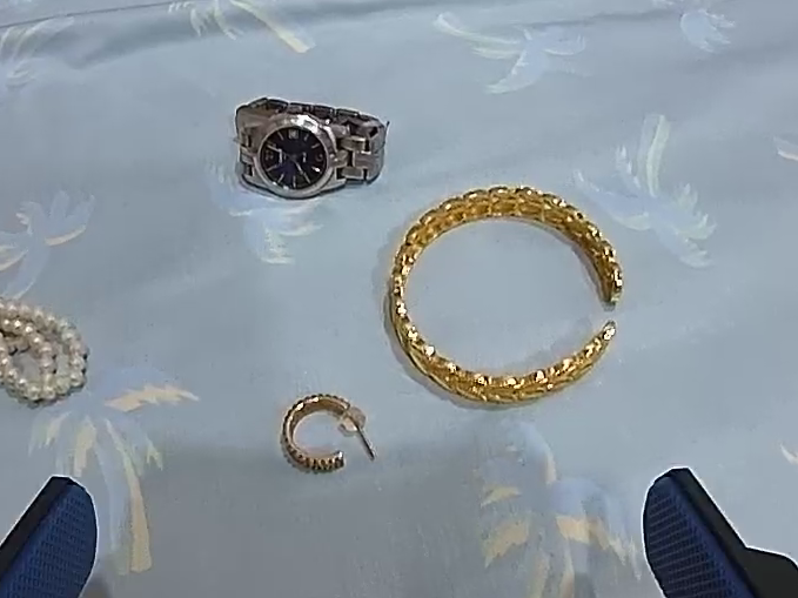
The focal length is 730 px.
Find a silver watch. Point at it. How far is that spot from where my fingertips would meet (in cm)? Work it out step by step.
Where the fingertips would meet: pixel (378, 490), depth ≈ 12.9 cm
Silver watch: pixel (293, 148), depth ≈ 19.4 cm
Ahead = object depth - fingertip depth = 19.4 - 12.9 = 6.5 cm
Right of the fingertips ≈ -2.2 cm
Down from the fingertips ≈ -7.5 cm
Straight-line distance = √(ahead² + right² + down²) = √(6.5² + (-2.2)² + (-7.5)²) = 10.2 cm
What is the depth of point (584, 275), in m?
0.18
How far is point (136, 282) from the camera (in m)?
0.19
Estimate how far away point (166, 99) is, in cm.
22.7
